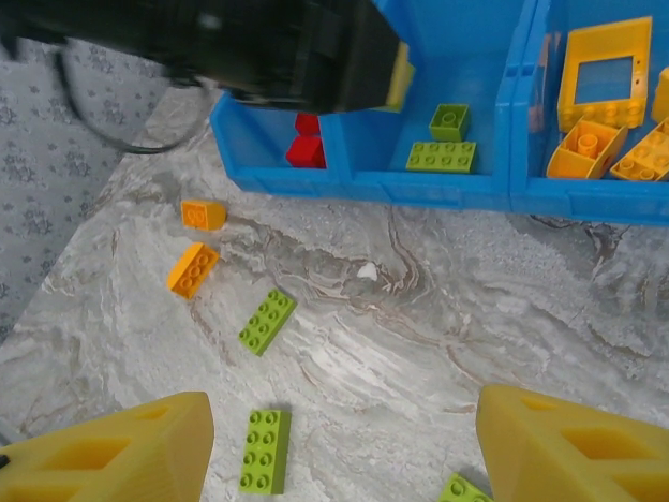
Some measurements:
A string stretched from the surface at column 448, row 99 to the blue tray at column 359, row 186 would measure 16.5cm.
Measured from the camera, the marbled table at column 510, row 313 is 33.1cm away.
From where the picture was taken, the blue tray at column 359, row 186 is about 38.9cm away.
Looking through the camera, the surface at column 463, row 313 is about 34.7cm away.
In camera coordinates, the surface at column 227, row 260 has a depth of 49.3cm.
